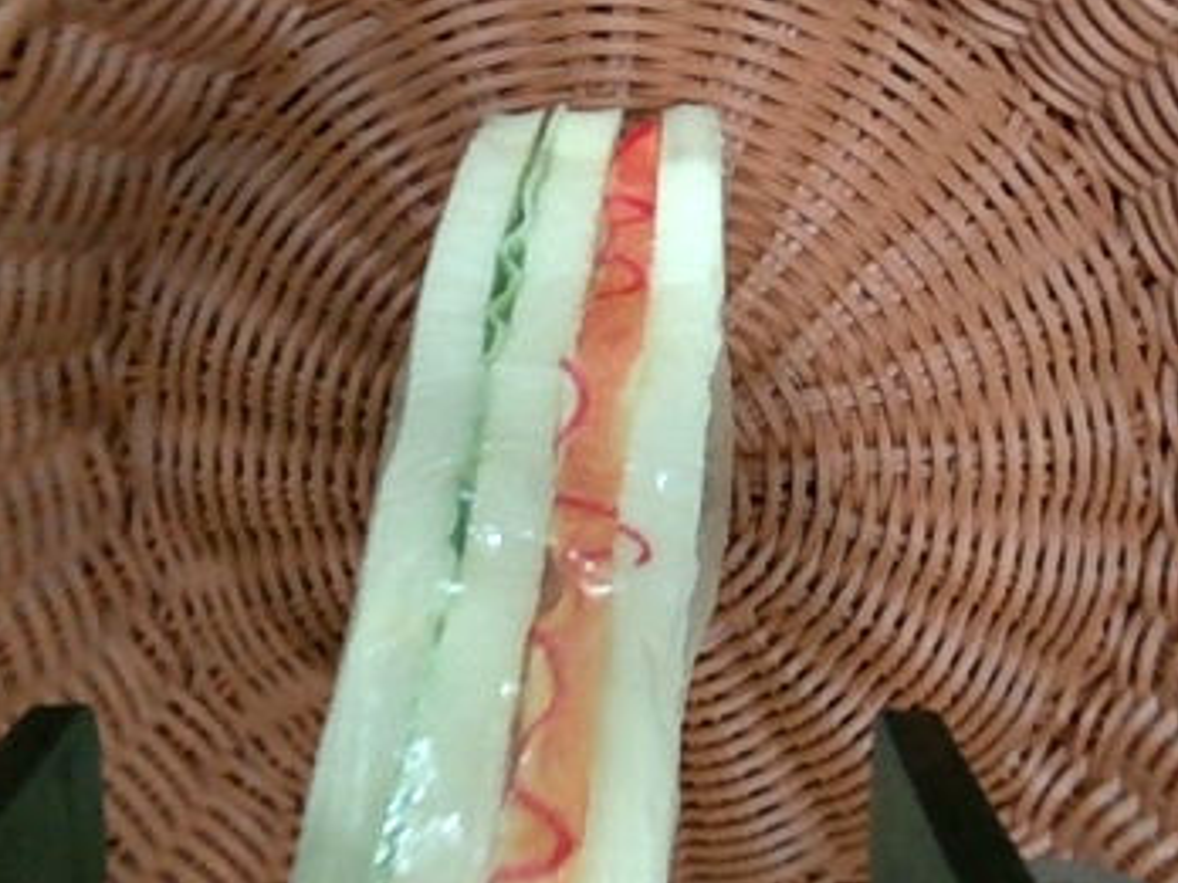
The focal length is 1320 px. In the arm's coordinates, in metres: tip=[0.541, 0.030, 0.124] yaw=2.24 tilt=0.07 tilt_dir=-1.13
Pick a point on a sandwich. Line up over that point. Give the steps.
Sandwich: at (536, 597)
Where the gripper would land: (516, 664)
Gap right in the picture ≈ 0.002 m
Gap up in the picture ≈ 0.007 m
Picture right, in the arm's axes = (cos(yaw), sin(yaw)) = (cos(2.24), sin(2.24)) = (-0.620, 0.784)
Picture up, in the arm's axes = (-sin(yaw), cos(yaw)) = (-0.784, -0.620)
Move = gap right × picture right + gap up × picture up = 0.002 × (-0.620, 0.784) + 0.007 × (-0.784, -0.620) = (-0.007, -0.003) m
Target = tip + move = (0.541, 0.030) + (-0.007, -0.003) = (0.534, 0.027) m
Length of the move = √((-0.007)² + (-0.003)²) = 0.008 m
Already lined up (within 0.02 m)? 0.008 < 0.02, so yes
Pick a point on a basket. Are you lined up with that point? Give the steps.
Basket: at (1128, 153)
Where the gripper would land: (516, 664)
Gap right in the picture ≈ 0.109 m
Gap up in the picture ≈ 0.067 m
Picture right, in the arm's axes = (cos(yaw), sin(yaw)) = (cos(2.24), sin(2.24)) = (-0.620, 0.784)
Picture up, in the arm's axes = (-sin(yaw), cos(yaw)) = (-0.784, -0.620)
Move = gap right × picture right + gap up × picture up = 0.109 × (-0.620, 0.784) + 0.067 × (-0.784, -0.620) = (-0.120, 0.044) m
Target = tip + move = (0.541, 0.030) + (-0.120, 0.044) = (0.421, 0.074) m
Length of the move = √((-0.120)² + 0.044²) = 0.128 m
Lined up (within 0.02 m)? 0.128 ≥ 0.02, so no
